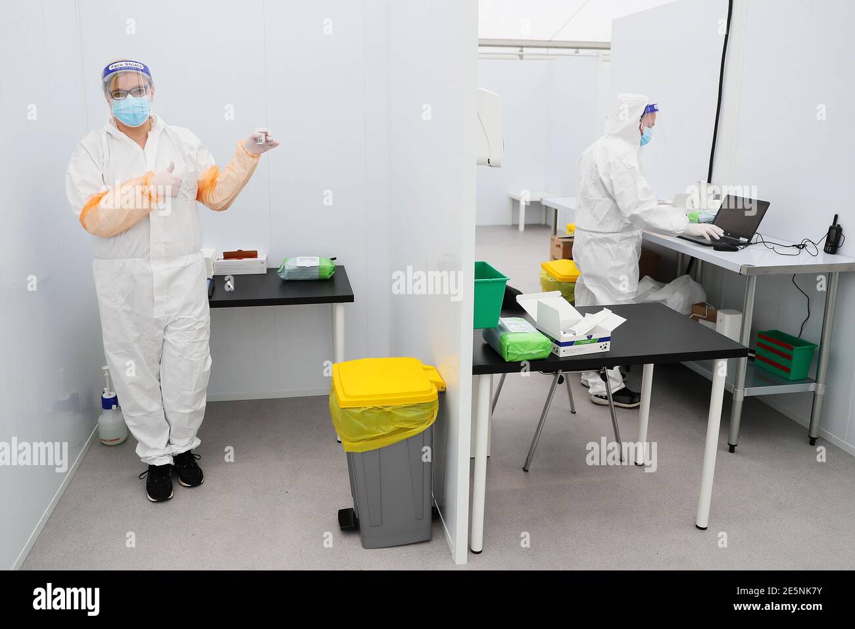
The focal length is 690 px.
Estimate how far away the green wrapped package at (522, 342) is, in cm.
218.6
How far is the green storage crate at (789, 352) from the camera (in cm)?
319.5
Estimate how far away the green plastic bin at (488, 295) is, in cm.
221.5
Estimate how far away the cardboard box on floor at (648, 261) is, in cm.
433.6
